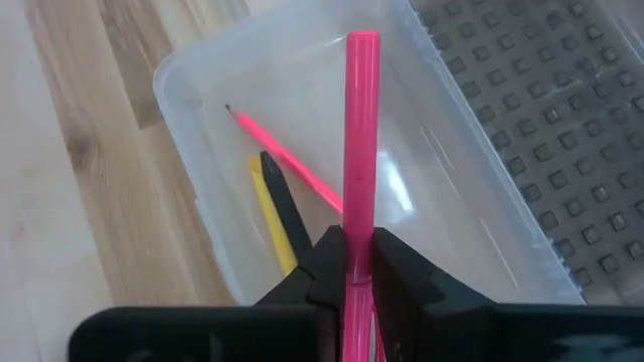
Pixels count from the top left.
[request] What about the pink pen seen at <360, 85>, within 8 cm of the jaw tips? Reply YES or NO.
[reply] YES
